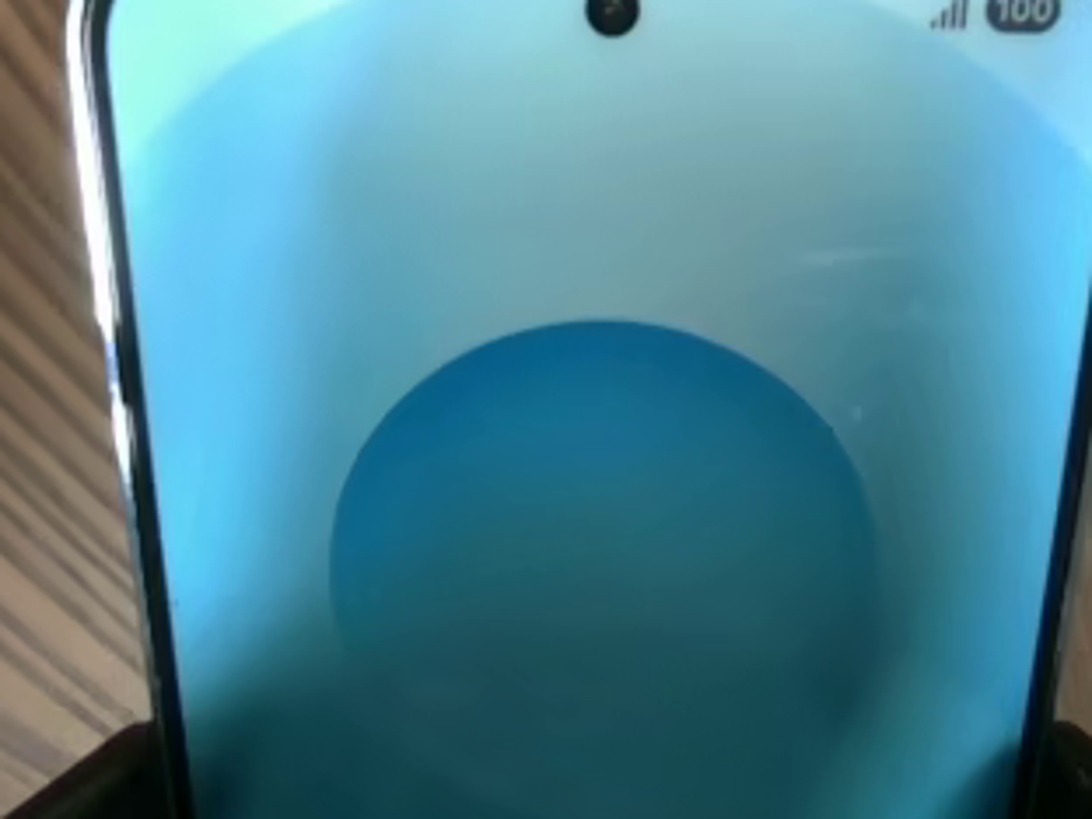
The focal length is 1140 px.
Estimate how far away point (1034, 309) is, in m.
0.08
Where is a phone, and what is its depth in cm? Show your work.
Pixel: (614, 204)
Edge pixels: (124, 463), (1083, 463)
Apparent size = 1083 − 124 = 959 px
True size ≈ 6.8 cm
Depth = focal length × true size ÷ apparent size = 1140 × 6.8 ÷ 959 = 8.1 cm
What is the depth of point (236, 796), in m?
0.09
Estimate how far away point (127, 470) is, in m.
0.08
